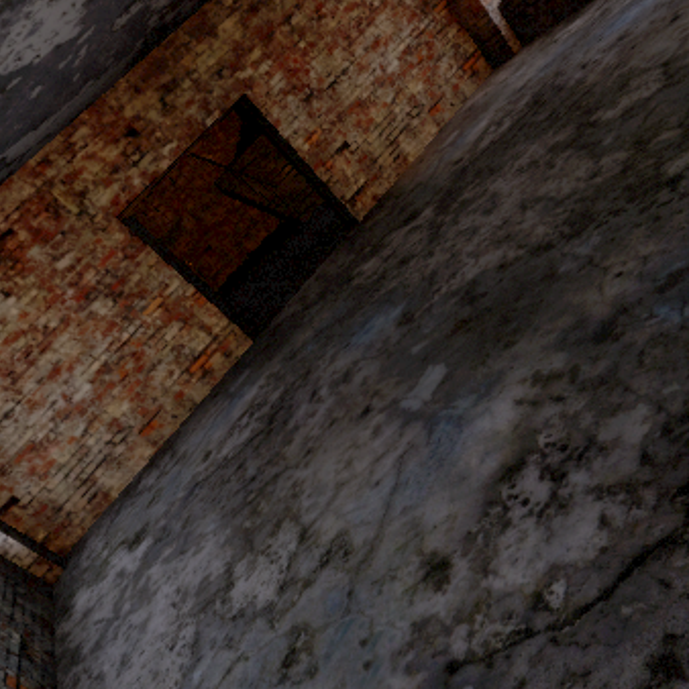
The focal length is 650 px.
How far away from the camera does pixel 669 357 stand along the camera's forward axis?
2.50 m

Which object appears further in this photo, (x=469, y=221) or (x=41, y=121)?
(x=41, y=121)

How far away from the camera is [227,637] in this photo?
11.8 ft

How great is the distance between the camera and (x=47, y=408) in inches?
330

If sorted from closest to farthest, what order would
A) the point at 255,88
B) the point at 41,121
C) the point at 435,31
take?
1. the point at 41,121
2. the point at 255,88
3. the point at 435,31

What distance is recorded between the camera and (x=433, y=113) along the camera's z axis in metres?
10.6

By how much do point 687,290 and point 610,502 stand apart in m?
1.14

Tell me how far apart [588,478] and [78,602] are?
5.63 meters

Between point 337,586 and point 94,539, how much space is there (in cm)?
554

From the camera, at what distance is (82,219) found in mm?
8672

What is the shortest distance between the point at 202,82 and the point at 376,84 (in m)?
2.51

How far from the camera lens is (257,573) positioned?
3.89m

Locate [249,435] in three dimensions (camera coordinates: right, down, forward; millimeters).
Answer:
(-836, 880, 6179)

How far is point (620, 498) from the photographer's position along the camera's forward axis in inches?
83.9

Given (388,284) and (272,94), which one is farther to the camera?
(272,94)

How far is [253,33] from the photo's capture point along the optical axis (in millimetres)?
9615

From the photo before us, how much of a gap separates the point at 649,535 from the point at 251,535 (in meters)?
3.02

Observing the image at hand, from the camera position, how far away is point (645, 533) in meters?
1.94

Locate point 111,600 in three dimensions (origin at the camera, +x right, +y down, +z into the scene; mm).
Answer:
(-1947, 2209, 5646)

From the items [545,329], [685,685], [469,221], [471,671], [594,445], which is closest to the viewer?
[685,685]

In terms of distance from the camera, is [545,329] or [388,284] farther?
[388,284]

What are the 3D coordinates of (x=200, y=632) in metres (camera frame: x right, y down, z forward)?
(-0.85, 1.75, 3.88)

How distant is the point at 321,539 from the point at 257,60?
305 inches
